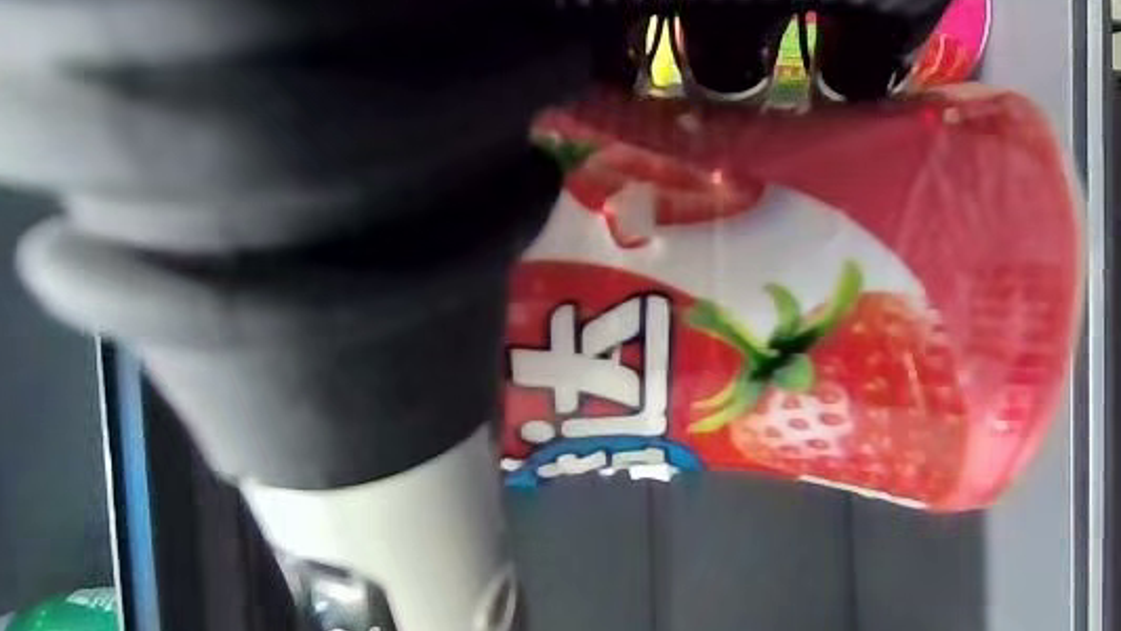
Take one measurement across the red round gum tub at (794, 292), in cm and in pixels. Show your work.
Actual size ≈ 5.0 cm
Edges: (778, 476), (811, 112)
Size in pixels = √((811 − 778)² + (476 − 112)²) = 365 px
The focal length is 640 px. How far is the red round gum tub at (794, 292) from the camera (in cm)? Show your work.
Distance from the camera = focal length × actual size / size in pixels = 640 × 5.0 / 365 = 8.8 cm
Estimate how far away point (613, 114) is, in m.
0.086
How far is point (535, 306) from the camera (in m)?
0.084
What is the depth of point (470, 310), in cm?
6.2
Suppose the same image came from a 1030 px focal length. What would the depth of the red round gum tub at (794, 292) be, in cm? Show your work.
Distance from the camera = focal length × actual size / size in pixels = 1030 × 5.0 / 365 = 14.1 cm
